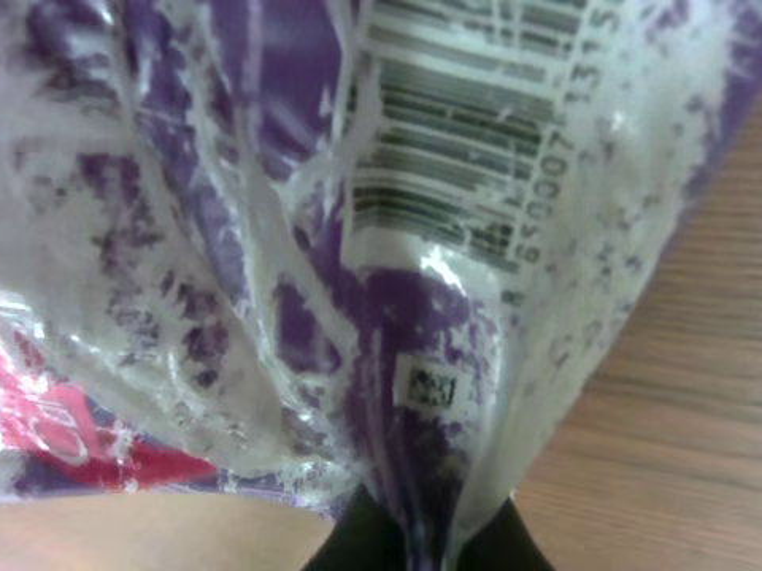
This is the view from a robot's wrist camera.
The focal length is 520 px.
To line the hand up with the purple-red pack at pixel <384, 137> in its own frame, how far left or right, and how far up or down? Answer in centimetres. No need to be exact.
1 left and 6 up
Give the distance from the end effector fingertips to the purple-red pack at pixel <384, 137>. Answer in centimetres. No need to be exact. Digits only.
6
